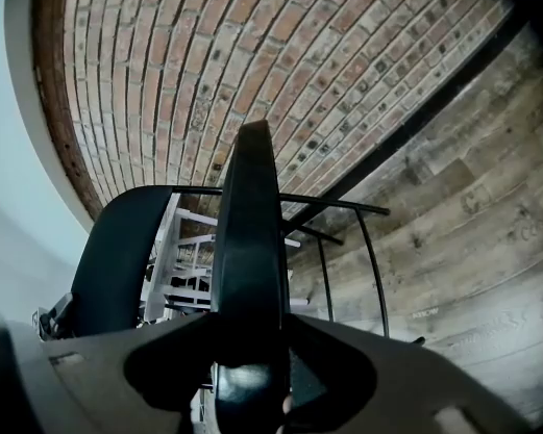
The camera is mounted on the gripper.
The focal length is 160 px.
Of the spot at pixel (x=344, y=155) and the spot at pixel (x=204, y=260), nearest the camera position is the spot at pixel (x=344, y=155).
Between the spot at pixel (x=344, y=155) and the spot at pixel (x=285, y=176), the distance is 26.5 cm.
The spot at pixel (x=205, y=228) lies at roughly 98.6 cm from the camera.
